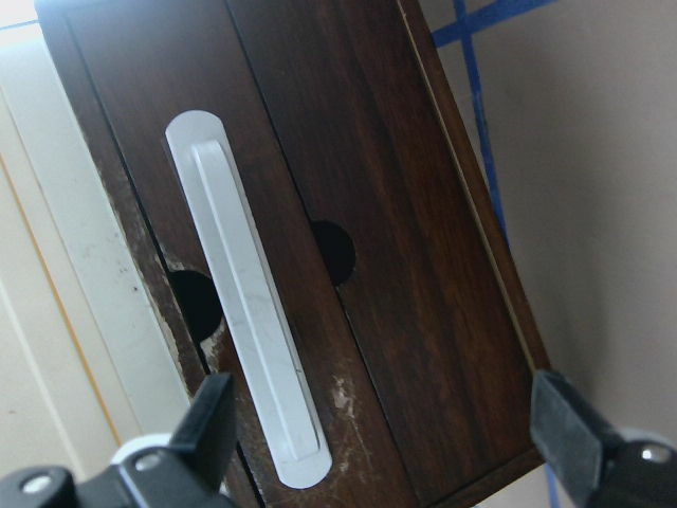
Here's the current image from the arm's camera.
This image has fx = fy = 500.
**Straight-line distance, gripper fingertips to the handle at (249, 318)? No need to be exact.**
Approximately 9 cm

